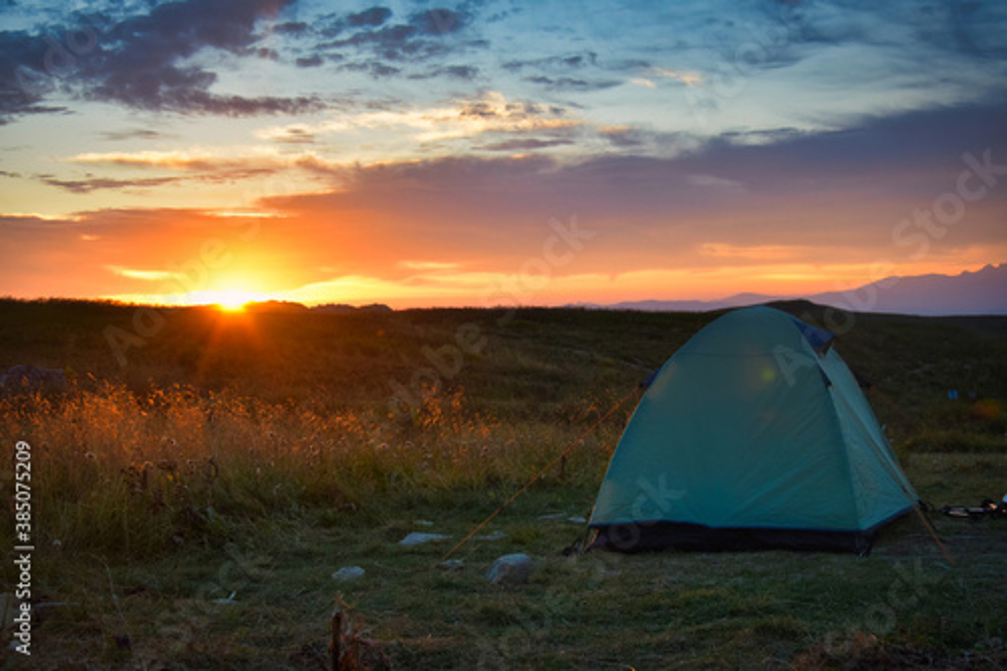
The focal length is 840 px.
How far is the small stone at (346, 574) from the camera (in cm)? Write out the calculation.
Edge pixels: (331, 575), (364, 571)
Actual size ≈ 27.0 cm
Size in pixels = √((364 - 331)² + (575 - 571)²) = 33 px
Distance = focal length × actual size / size in pixels = 840 × 27.0 / 33 = 687.3 cm
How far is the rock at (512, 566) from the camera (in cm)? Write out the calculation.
Edge pixels: (488, 568), (533, 568)
Actual size ≈ 35.2 cm
Size in pixels = 533 - 488 = 45 px
Distance = focal length × actual size / size in pixels = 840 × 35.2 / 45 = 657.1 cm
